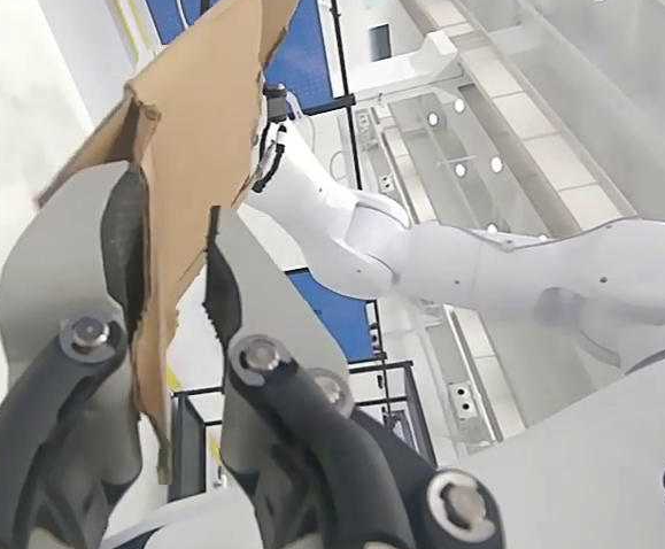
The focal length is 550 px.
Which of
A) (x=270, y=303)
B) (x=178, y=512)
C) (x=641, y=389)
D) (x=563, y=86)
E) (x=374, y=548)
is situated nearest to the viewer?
(x=374, y=548)

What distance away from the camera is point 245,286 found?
10.4cm

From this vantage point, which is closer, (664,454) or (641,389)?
(664,454)

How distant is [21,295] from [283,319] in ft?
0.153

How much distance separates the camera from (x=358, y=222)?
0.623 meters

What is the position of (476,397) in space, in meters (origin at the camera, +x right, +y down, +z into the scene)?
(1.156, 1.015, 5.136)

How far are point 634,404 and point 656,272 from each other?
0.501ft

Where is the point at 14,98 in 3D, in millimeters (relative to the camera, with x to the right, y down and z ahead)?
(-281, -158, 434)

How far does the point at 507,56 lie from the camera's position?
5.470 meters

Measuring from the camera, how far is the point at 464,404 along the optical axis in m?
5.114

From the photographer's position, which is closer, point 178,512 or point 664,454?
point 664,454

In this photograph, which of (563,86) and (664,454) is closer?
(664,454)

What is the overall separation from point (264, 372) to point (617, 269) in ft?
1.855

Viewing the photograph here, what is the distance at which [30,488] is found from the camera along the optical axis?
0.065 metres

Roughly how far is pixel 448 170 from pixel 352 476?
6008 mm

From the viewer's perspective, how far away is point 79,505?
0.079m

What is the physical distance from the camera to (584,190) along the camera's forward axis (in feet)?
16.119

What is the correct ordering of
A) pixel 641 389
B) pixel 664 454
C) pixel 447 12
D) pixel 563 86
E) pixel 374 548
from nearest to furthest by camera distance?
pixel 374 548
pixel 664 454
pixel 641 389
pixel 563 86
pixel 447 12

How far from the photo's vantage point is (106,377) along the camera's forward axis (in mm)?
79

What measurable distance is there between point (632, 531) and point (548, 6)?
5.362 m

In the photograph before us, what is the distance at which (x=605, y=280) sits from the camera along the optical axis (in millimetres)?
586

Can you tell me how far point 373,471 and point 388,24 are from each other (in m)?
6.601

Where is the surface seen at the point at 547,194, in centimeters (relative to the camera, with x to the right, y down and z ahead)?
(173.0, -67.1, 504.1)
